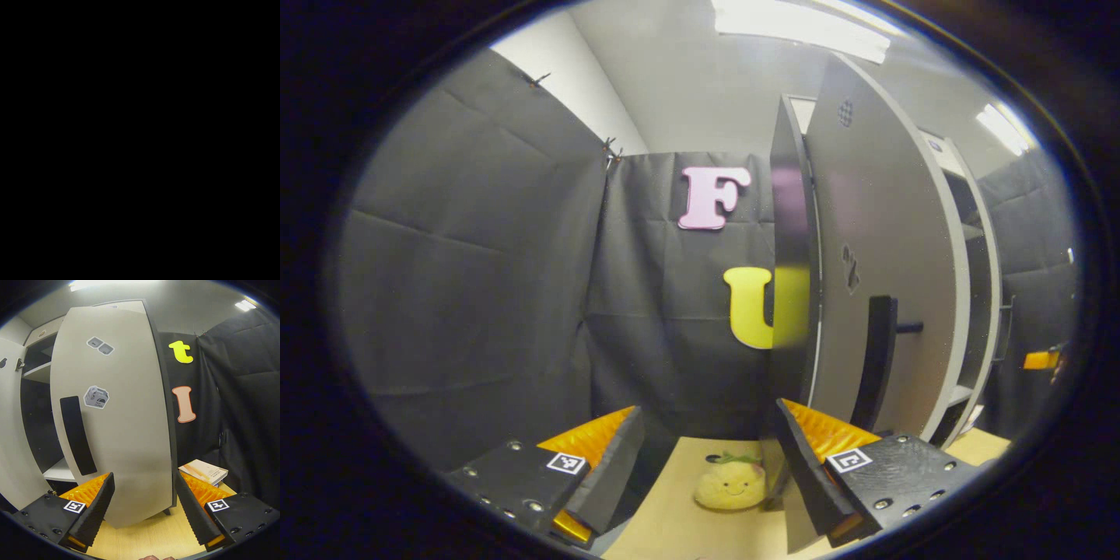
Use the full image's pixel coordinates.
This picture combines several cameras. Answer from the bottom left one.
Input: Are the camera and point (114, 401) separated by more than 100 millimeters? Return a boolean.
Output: True
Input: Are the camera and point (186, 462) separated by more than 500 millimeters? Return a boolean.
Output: True
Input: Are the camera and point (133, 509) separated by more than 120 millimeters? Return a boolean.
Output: True
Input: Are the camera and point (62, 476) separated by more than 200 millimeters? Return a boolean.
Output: True
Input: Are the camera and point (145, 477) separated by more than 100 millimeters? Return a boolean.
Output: True
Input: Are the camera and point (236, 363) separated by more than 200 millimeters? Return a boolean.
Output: True
